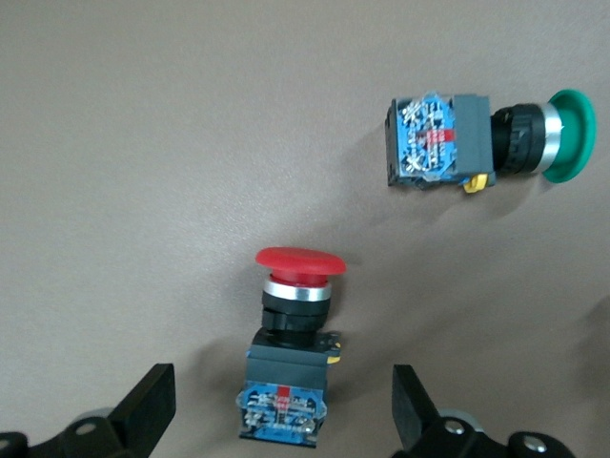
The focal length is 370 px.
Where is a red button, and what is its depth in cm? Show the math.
Location: (295, 266)
Edges: (256, 262), (343, 271)
Span in pixels = √((343 - 256)² + (271 - 262)²) = 87 px
True span ≈ 3.6 cm
Distance = focal length · true span / span in pixels = 370 · 3.6 / 87 = 15.3 cm
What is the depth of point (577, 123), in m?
0.15
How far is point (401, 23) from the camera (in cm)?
17.9
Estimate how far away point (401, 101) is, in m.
0.15
